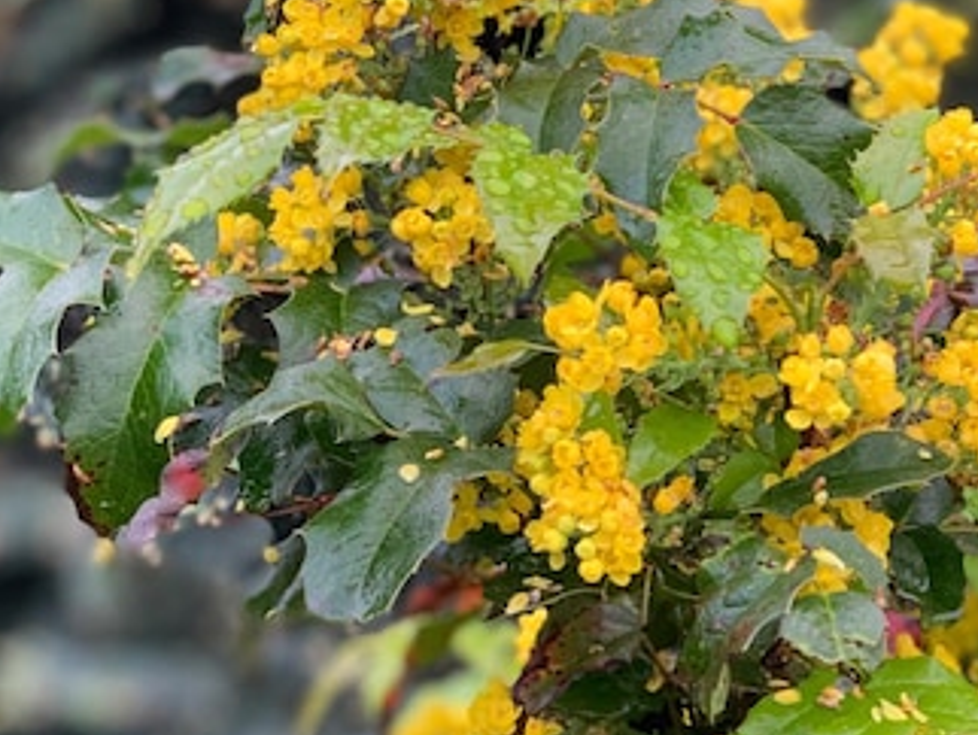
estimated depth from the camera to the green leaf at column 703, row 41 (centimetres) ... 60.2
